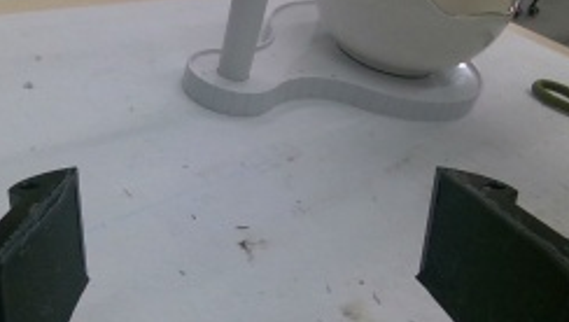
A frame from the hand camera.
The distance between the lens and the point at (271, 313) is 19.2 centimeters.
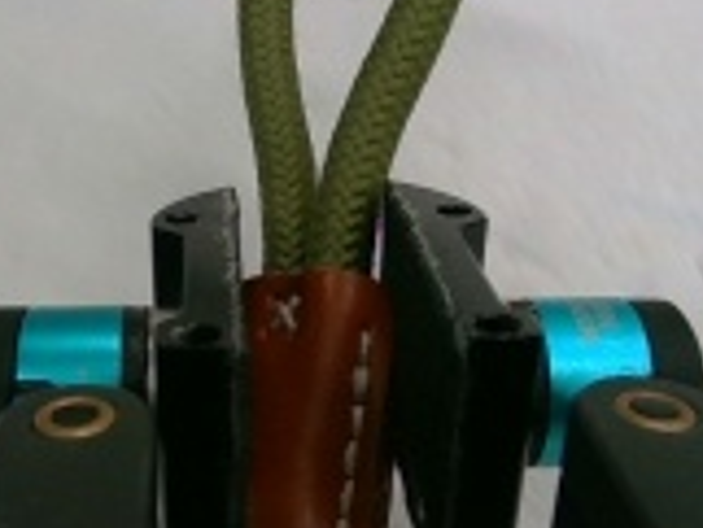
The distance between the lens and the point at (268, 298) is 10.1 centimeters.
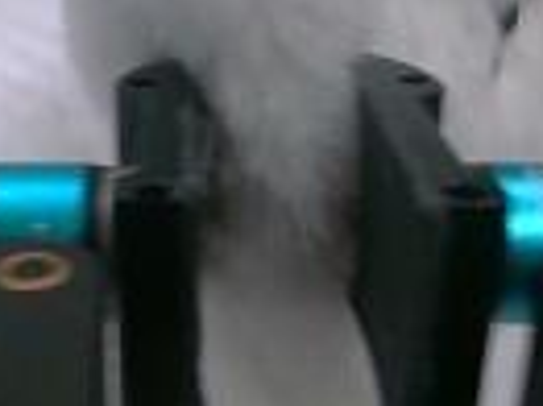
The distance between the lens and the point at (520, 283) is 8.1 centimeters.
